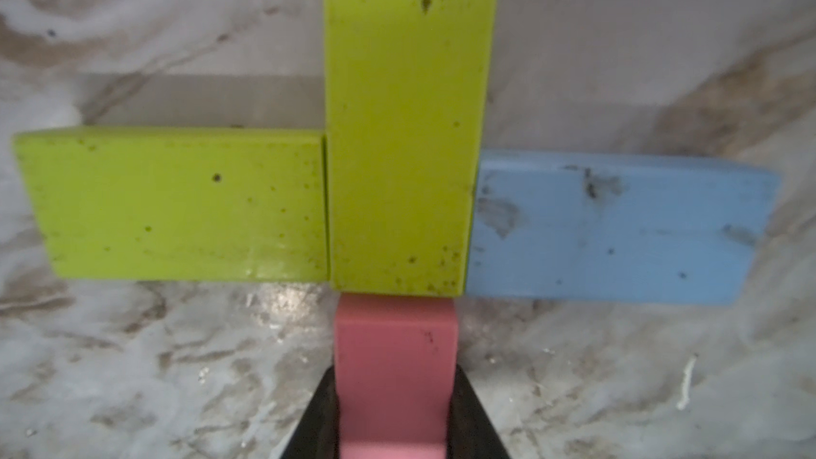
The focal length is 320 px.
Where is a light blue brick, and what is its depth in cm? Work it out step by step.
Pixel: (618, 228)
Edge pixels: (473, 222), (762, 233)
Size in the image = √((762 - 473)² + (233 - 222)²) = 289 px
True size ≈ 6.0 cm
Depth = focal length · true size / size in the image = 320 · 6.0 / 289 = 6.6 cm
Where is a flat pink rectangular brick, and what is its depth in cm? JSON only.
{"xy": [395, 338], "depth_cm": 7.2}
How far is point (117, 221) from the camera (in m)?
0.066
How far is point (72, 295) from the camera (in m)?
0.089
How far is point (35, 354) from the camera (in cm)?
9.5
